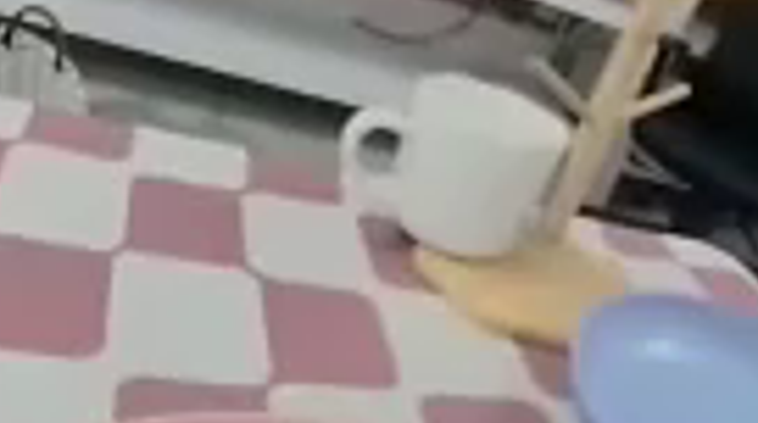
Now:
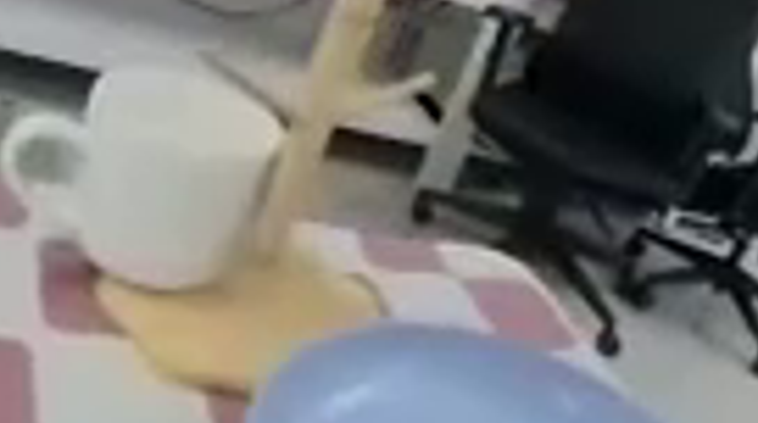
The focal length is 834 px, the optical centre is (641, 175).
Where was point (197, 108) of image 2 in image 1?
[501, 108]
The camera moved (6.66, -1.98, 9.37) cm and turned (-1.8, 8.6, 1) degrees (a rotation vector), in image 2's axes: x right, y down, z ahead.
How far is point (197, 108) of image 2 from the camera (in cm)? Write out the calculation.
Same point in image 1: (501, 108)
Lens distortion: too large to triangulate
Depth: about 40.4 cm
